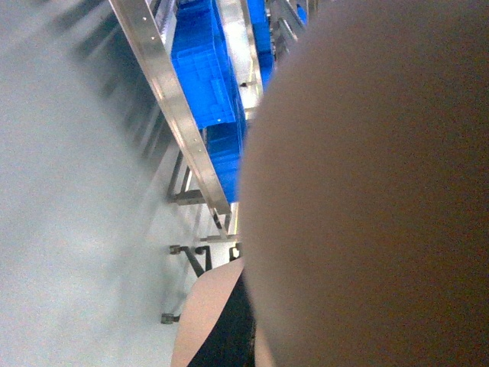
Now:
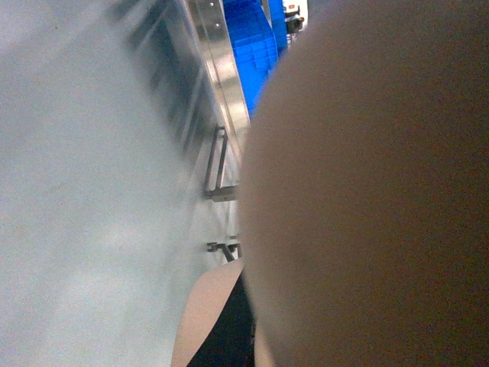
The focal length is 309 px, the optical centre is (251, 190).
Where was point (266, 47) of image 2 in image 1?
[206, 58]
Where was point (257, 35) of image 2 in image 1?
[199, 46]
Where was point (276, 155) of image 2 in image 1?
moved
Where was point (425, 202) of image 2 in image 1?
on the gripper
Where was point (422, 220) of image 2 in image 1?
on the gripper
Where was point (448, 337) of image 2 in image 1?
on the gripper
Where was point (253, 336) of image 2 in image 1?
on the gripper
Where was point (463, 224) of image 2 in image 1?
on the gripper
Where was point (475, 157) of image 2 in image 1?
on the gripper
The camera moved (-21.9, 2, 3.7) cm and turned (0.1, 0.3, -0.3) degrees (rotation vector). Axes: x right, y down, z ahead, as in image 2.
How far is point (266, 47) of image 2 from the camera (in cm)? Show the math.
In image 1: (206, 58)
Lens distortion: small
With the camera's turn undone = (206, 58) rotated by (-0.1, -0.3, 0.3) degrees = (205, 58)
Shift in x = 205 - 266 = -61 px
Pixels from centre = 205 - 251 = -46 px
Depth = (focal length * move right - pixels from centre * move ahead) / shift = (309 * (-21.9) - (-46) * 3.7) / (-61) = (-6767.1 - (-170.2)) / (-61) = -6596.9 / (-61) = 108.1 cm
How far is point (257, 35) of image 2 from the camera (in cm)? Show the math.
In image 1: (199, 46)
Lens distortion: small
With the camera's turn undone = (199, 46) rotated by (-0.1, -0.3, 0.3) degrees = (198, 46)
Shift in x = 198 - 257 = -59 px
Pixels from centre = 198 - 251 = -53 px
Depth = (focal length * move right - pixels from centre * move ahead) / shift = (309 * (-21.9) - (-53) * 3.7) / (-59) = (-6767.1 - (-196.1)) / (-59) = -6571 / (-59) = 111.4 cm
